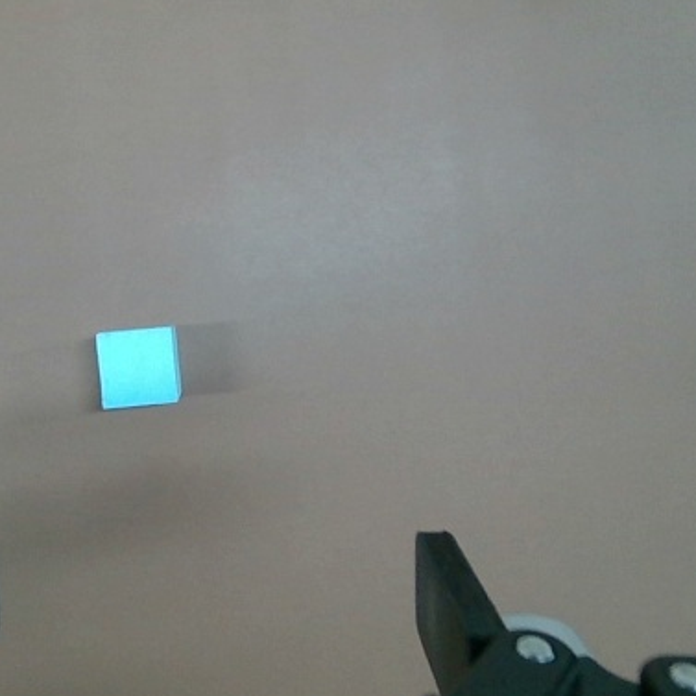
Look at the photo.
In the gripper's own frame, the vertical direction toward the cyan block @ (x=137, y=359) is down.
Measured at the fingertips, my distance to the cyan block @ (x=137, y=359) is 0.397 meters.
